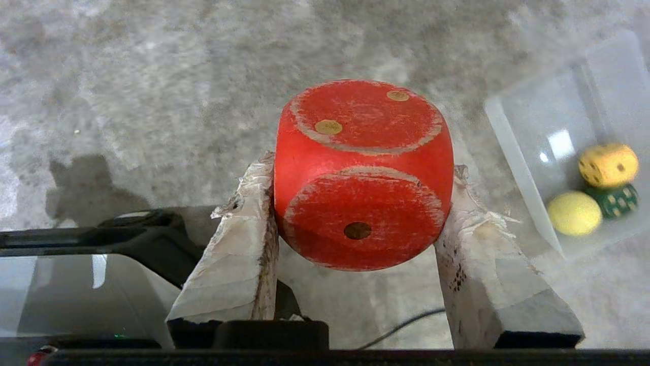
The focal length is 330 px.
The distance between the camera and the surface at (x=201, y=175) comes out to 56.0 cm.
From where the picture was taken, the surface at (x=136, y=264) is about 31.4 cm away.
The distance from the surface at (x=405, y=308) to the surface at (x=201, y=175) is 43.0 cm.
